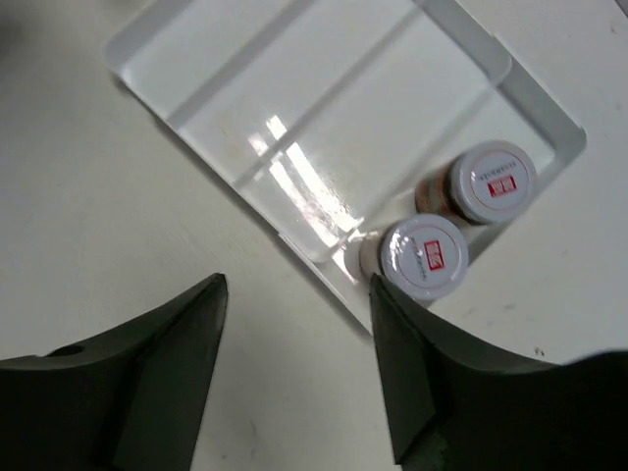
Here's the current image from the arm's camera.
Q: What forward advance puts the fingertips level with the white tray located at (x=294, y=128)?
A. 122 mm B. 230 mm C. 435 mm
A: B. 230 mm
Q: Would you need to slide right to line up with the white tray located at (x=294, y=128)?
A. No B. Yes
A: A. No
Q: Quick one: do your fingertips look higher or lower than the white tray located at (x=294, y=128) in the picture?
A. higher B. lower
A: B. lower
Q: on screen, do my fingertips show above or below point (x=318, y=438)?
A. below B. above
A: B. above
